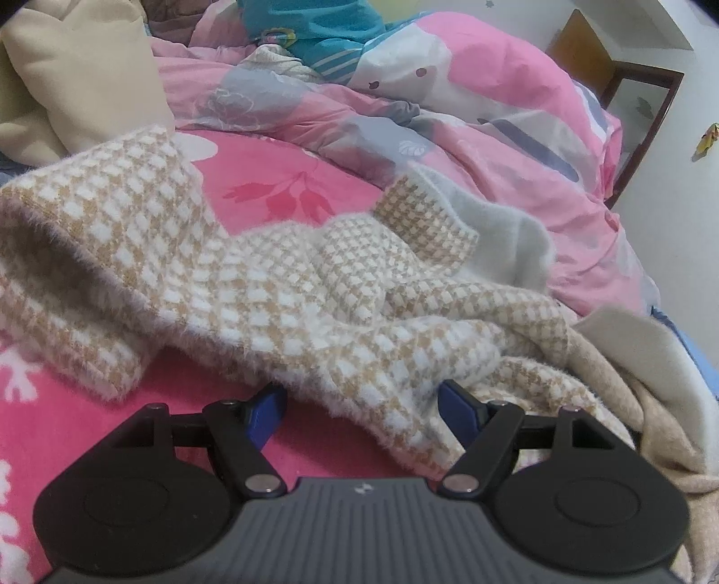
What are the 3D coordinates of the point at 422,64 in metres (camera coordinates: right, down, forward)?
(0.117, -0.474, 0.520)

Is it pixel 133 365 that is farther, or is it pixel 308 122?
pixel 308 122

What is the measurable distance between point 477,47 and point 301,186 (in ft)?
1.663

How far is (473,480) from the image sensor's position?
62 millimetres

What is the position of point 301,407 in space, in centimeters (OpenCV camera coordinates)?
(-3.2, 5.2, 17.0)

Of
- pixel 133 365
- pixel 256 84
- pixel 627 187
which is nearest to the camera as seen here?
pixel 133 365

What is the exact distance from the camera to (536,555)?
0.124ft

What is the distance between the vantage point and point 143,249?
115 mm

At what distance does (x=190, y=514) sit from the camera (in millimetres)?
47

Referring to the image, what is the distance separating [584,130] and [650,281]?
41.7 centimetres

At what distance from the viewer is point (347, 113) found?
1.735ft

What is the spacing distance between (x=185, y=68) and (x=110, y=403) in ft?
1.636

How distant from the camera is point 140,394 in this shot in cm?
13.0

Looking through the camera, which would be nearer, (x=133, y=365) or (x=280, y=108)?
(x=133, y=365)

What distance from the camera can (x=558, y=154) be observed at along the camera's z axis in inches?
22.66

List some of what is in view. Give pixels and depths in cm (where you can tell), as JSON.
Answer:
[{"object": "teal garment", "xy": [314, 32], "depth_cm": 50.1}, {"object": "cream pillow", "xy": [76, 76]}, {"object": "fuzzy beige-and-white houndstooth sweater", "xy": [279, 287]}, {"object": "rumpled pink quilt", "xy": [472, 112], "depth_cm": 57.9}, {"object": "beige garment", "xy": [629, 404]}, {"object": "pink bedspread", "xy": [81, 426]}]

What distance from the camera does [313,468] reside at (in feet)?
0.484

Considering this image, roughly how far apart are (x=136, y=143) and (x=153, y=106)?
22.6 cm
